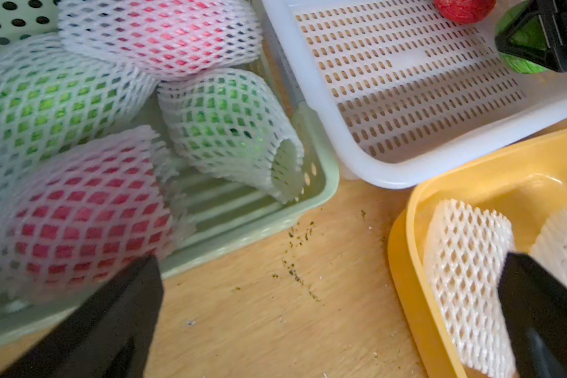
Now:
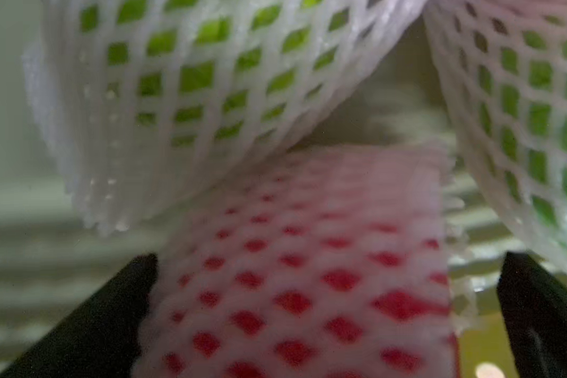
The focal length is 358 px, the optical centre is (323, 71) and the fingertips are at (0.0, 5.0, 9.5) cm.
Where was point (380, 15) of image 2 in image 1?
[127, 90]
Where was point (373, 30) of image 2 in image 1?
[126, 96]
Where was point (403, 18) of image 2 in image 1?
[142, 93]
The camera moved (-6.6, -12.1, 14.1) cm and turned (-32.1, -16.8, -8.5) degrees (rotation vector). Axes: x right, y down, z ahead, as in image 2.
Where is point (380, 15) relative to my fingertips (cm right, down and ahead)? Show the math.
Match in image 1: (127, 90)
Lens distortion: small
Corrected for the turn = (127, 90) rotated by (32.1, 16.8, 8.5) degrees = (245, -143)
Shift in y = -143 - 15 = -158 px
Pixels from centre = -143 - 71 = -214 px
Depth = (focal length × move down - pixels from centre × move ahead) / shift = (358 × (-12.1) - (-214) × 14.1) / (-158) = (-4331.8 - (-3017.4)) / (-158) = -1314.4 / (-158) = 8.3 cm
Right of the camera = (x - centre x) × depth / focal length = (380 - 323) × 8.3 / 358 = 1.3 cm
Down from the camera = (y - centre y) × depth / focal length = (15 - 71) × 8.3 / 358 = -1.3 cm
From the fingertips = (right, down, depth) - fingertips = (1.3, -1.3, 8.3) - (0.0, 5.0, 9.5) = (1.3, -6.3, -1.2) cm
Between the fingers? no
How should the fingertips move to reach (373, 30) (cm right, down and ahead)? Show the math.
Match in image 1: (126, 96)
Lens distortion: small
Corrected for the turn = (126, 96) rotated by (32.1, 16.8, 8.5) degrees = (245, -136)
Shift in y = -136 - 30 = -166 px
Pixels from centre = -136 - 71 = -207 px
Depth = (focal length × move down - pixels from centre × move ahead) / shift = (358 × (-12.1) - (-207) × 14.1) / (-166) = (-4331.8 - (-2918.7)) / (-166) = -1413.1 / (-166) = 8.5 cm
Right of the camera = (x - centre x) × depth / focal length = (373 - 323) × 8.5 / 358 = 1.2 cm
Down from the camera = (y - centre y) × depth / focal length = (30 - 71) × 8.5 / 358 = -1.0 cm
From the fingertips = (right, down, depth) - fingertips = (1.2, -1.0, 8.5) - (0.0, 5.0, 9.5) = (1.2, -6.0, -1.0) cm
Between the fingers? no
